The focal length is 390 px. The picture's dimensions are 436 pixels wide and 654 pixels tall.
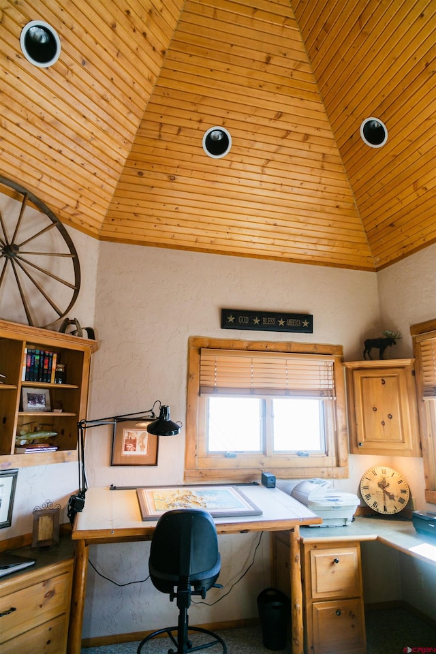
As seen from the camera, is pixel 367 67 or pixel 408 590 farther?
pixel 408 590

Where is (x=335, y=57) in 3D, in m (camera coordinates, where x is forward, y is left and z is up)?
(2.92, -0.87, 2.00)

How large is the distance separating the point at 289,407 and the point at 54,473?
2.19 metres

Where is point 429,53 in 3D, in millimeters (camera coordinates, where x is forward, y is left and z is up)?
(2605, -1400, 1810)

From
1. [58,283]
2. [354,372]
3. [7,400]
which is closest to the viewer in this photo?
[7,400]

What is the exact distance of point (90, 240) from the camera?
142 inches

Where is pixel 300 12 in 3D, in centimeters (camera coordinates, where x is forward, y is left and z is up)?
(281, -59, 224)

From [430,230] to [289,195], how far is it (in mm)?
1305

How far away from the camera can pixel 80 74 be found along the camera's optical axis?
269cm

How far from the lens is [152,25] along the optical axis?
2695mm

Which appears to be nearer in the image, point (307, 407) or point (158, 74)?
point (158, 74)

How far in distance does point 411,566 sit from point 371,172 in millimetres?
3558

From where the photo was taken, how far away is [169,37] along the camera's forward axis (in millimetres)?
2811

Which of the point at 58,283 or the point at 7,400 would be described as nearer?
the point at 7,400

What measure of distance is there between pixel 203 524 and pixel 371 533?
158 cm

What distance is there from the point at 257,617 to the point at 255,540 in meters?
0.61

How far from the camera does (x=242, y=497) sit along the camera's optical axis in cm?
302

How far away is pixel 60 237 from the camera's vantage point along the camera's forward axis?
3.34 m

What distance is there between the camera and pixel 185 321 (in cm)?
372

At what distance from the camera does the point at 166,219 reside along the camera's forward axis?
3.68m

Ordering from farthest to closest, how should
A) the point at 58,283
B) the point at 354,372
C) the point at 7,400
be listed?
the point at 354,372, the point at 58,283, the point at 7,400

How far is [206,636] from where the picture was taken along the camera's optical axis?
3.19 m

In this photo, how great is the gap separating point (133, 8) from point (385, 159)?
87.7 inches
